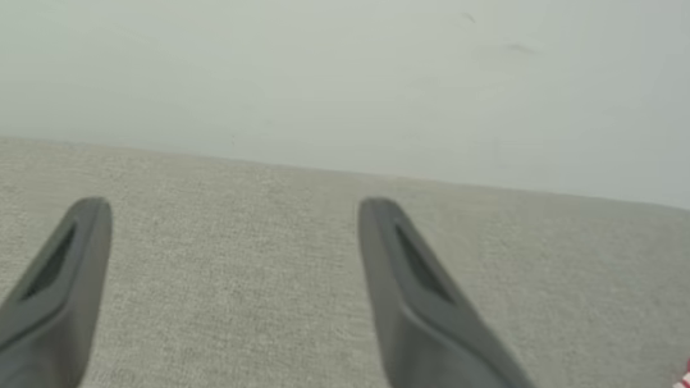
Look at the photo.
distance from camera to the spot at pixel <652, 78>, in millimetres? approx. 647 millimetres
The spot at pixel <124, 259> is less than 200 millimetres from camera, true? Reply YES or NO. NO
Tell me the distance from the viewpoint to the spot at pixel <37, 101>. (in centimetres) approx. 65.8 centimetres
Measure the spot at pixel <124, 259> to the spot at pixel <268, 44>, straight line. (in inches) approx. 13.0 inches
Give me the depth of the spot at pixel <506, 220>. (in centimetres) approx. 47.6 centimetres
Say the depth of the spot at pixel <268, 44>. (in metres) approx. 0.630 metres
